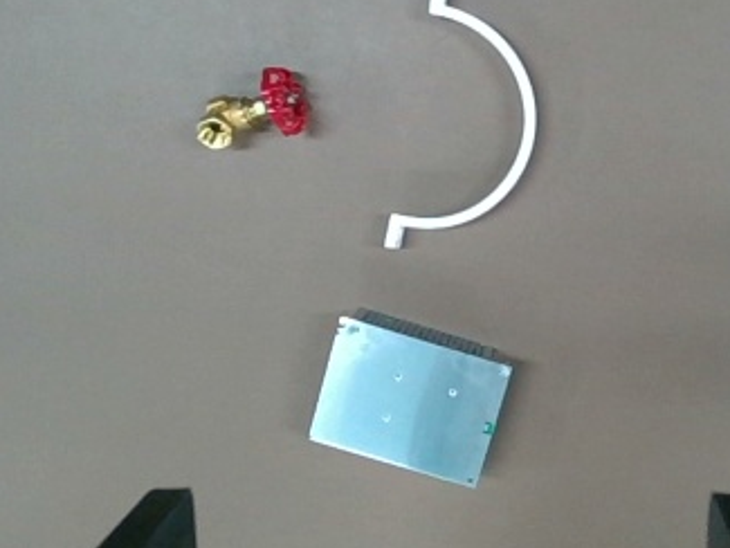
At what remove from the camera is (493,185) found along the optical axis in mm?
643

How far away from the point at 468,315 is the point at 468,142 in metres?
0.132

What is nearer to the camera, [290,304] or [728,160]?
[728,160]

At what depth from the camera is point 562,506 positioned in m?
0.680

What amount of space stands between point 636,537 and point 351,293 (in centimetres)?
29.4

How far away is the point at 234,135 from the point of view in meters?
0.673

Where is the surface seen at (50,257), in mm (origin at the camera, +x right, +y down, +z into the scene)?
(-240, -15, 721)

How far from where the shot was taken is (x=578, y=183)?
0.630 m

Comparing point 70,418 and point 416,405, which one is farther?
point 70,418

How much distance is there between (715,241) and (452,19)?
0.256 metres

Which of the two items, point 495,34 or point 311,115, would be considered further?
point 311,115

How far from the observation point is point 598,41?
0.608 m

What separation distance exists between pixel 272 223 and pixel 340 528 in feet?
0.817

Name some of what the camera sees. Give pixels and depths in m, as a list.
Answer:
- grey metal box (409, 405): 0.652 m

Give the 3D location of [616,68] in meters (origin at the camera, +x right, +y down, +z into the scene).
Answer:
(0.183, -0.150, 0.609)

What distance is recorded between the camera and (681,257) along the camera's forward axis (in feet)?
2.053

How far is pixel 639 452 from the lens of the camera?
0.660 metres

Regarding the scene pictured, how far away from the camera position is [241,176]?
2.229ft
